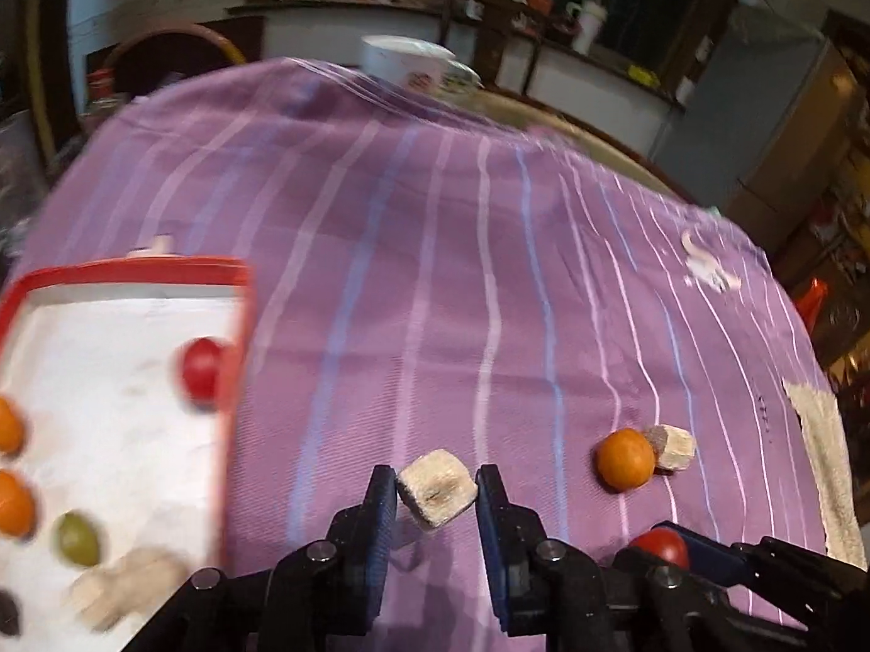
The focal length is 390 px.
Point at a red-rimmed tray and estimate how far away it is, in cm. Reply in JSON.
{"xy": [124, 265], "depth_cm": 17.1}
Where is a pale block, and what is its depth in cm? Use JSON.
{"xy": [436, 497], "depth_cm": 10.8}
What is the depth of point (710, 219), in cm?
49.1
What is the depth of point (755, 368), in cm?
30.3
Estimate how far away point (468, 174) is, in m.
0.340
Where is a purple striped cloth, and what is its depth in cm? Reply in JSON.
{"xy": [438, 298], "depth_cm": 23.9}
